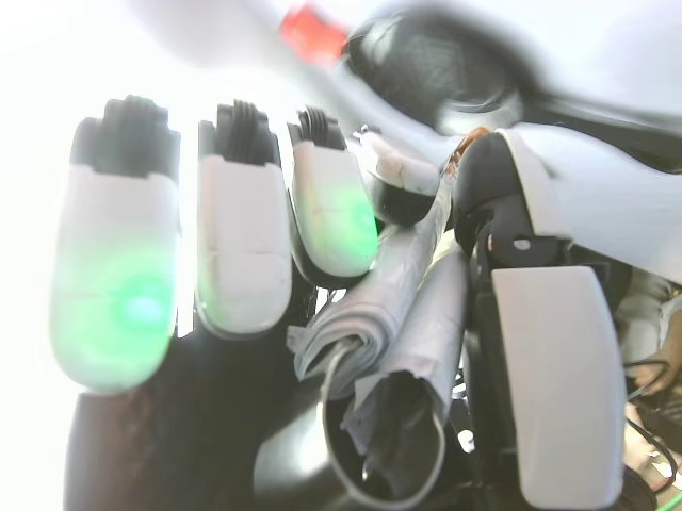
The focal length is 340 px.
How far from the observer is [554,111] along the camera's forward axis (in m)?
0.249

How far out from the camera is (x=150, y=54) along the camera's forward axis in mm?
312

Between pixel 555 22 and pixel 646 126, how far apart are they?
10.6cm

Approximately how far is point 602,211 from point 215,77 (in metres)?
0.471

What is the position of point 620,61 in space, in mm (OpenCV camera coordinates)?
(166, -128, 190)

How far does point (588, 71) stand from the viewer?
209 millimetres

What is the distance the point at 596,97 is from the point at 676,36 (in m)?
0.065

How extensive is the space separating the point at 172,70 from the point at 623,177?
453mm

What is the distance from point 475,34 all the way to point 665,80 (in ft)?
0.385

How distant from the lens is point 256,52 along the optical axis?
0.349 m

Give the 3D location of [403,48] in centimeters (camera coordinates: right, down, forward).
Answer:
(4.7, -17.6, 25.9)

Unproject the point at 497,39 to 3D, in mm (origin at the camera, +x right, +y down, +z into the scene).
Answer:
(103, -156, 218)

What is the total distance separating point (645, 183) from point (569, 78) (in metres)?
0.158

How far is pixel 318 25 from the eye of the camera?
0.948 feet

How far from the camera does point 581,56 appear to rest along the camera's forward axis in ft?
0.658

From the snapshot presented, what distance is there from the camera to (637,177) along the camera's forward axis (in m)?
0.297

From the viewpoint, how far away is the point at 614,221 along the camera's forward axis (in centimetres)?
41.5

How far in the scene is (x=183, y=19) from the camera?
0.299 metres
